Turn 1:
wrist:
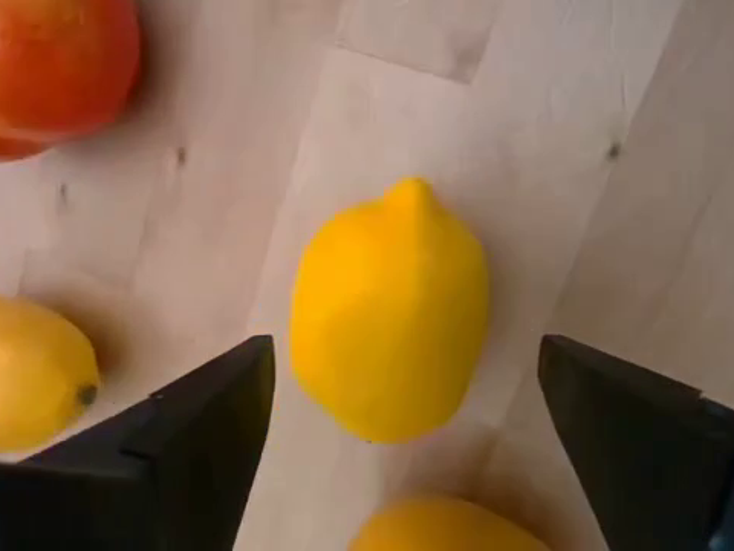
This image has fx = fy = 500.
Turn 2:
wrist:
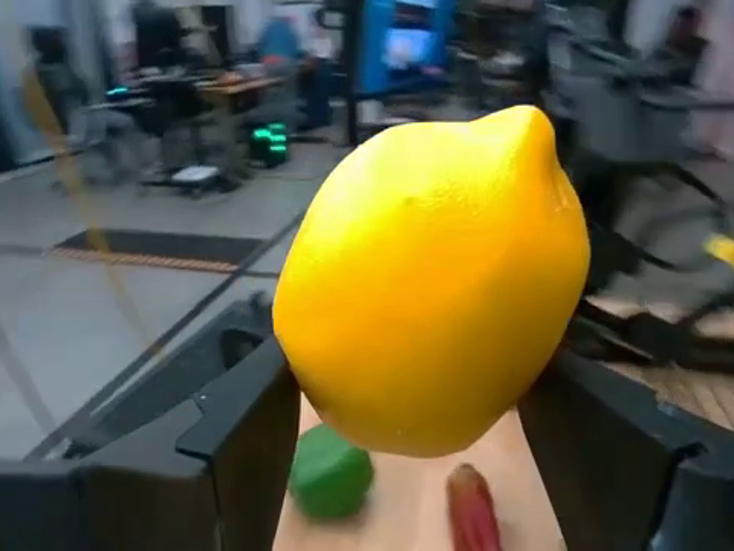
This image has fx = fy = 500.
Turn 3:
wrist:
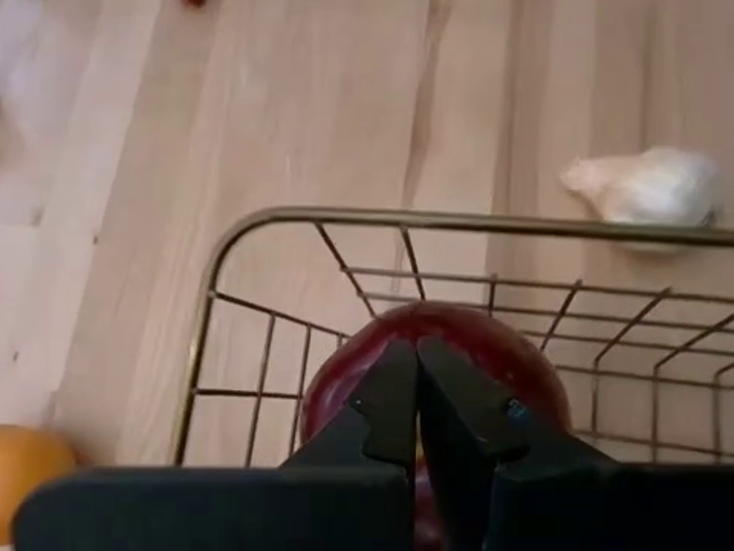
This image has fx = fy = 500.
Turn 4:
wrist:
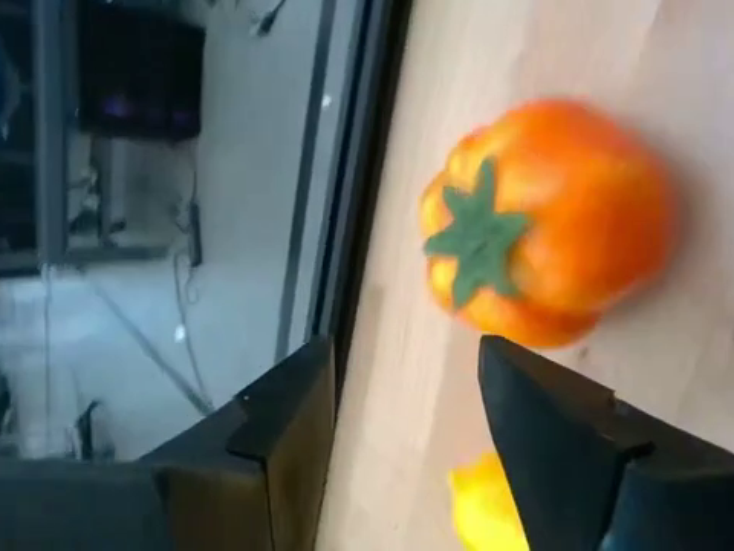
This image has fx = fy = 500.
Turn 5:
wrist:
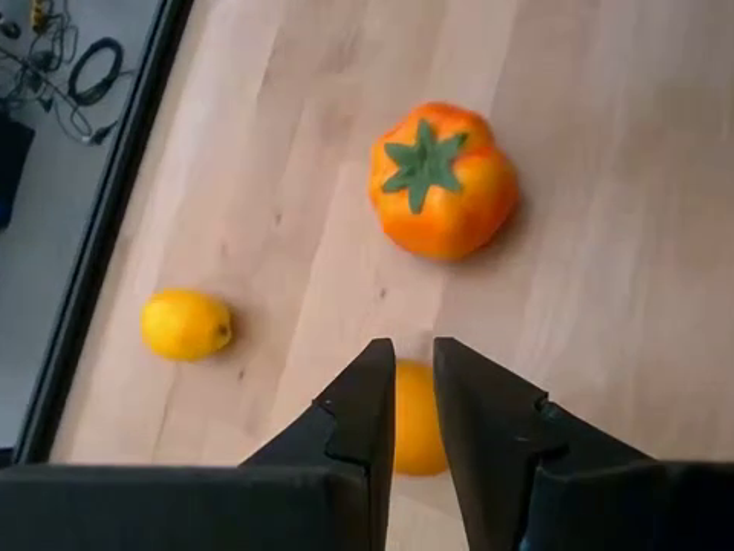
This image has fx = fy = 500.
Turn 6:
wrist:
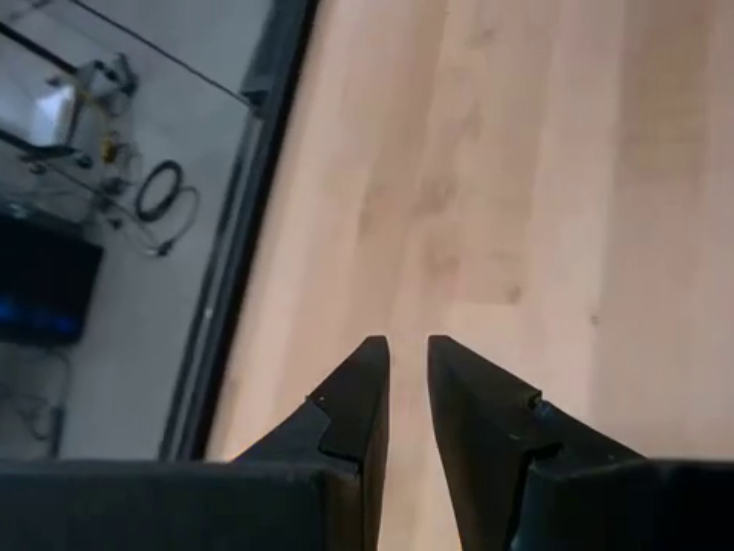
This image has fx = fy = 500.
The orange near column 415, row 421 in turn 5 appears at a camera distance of 23.1 cm.
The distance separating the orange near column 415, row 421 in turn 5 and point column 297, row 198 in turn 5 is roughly 18.7 cm.
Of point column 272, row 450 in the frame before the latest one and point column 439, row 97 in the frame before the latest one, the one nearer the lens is point column 272, row 450 in the frame before the latest one.
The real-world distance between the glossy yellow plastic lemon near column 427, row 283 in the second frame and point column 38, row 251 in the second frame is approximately 401.3 cm.
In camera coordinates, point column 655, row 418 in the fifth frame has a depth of 23.3 cm.
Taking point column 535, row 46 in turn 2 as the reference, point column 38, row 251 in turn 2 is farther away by 281.5 cm.
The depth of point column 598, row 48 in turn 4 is 18.0 cm.
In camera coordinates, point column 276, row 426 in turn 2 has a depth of 8.0 cm.
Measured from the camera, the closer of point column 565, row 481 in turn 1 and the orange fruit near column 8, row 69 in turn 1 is the orange fruit near column 8, row 69 in turn 1.
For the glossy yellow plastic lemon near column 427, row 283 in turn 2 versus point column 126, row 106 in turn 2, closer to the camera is the glossy yellow plastic lemon near column 427, row 283 in turn 2.
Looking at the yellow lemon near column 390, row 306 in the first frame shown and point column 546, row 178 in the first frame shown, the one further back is point column 546, row 178 in the first frame shown.
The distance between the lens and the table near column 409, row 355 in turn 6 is 35.3 cm.
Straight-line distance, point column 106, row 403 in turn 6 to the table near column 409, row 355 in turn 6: 198.3 cm.
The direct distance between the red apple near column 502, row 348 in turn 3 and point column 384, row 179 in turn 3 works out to 17.7 cm.
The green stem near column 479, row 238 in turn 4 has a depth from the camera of 15.0 cm.
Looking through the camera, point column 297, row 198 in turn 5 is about 35.2 cm away.
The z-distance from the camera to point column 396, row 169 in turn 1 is 15.7 cm.
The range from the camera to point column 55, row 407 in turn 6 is 214.6 cm.
